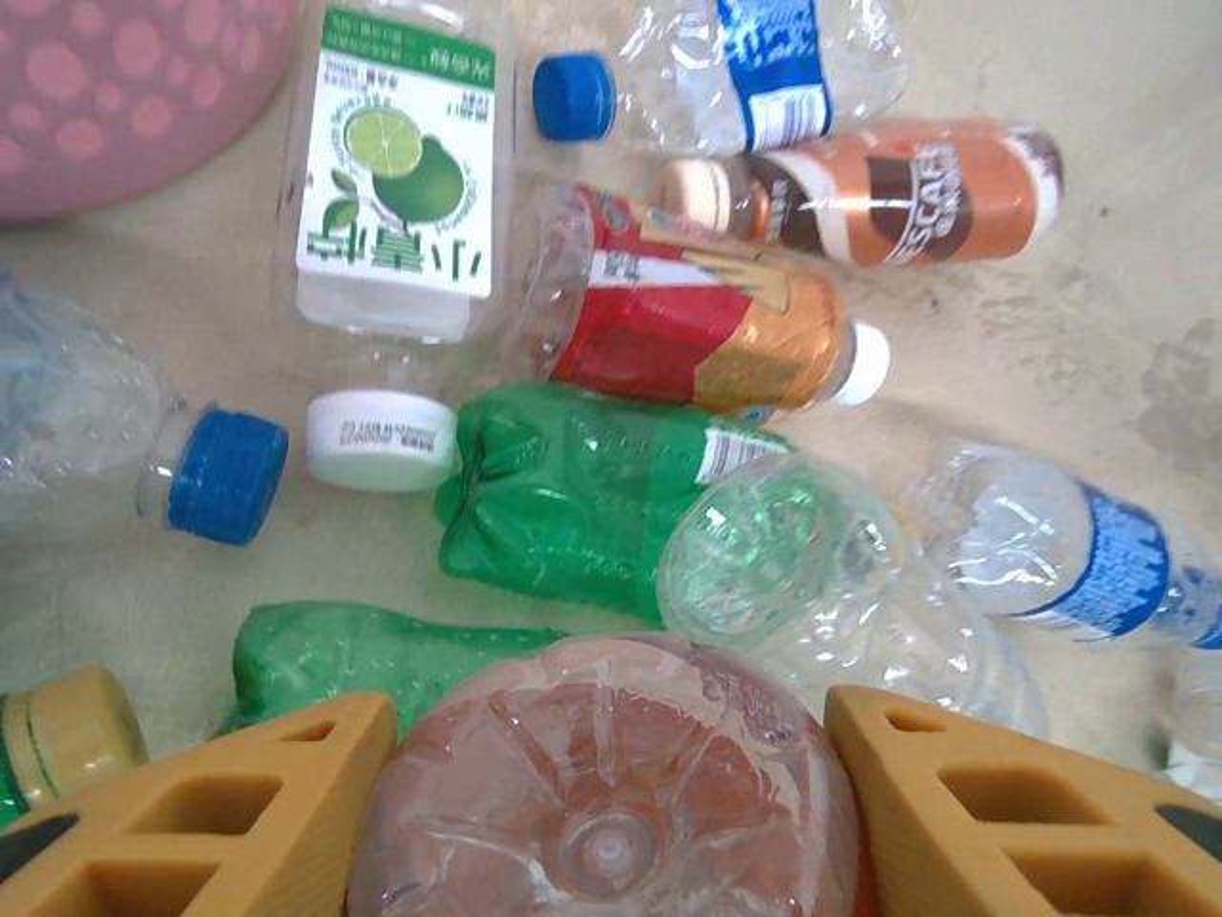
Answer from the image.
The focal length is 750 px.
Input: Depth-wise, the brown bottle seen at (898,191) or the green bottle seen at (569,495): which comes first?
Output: The green bottle is closest.
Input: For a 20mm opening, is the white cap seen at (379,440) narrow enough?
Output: no
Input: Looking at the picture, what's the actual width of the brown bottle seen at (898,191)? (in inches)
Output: I'd say 2.0in.
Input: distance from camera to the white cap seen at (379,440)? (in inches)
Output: Approximately 7.5in.
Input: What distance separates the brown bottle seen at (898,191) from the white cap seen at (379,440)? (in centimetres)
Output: They're about 21.4cm apart.
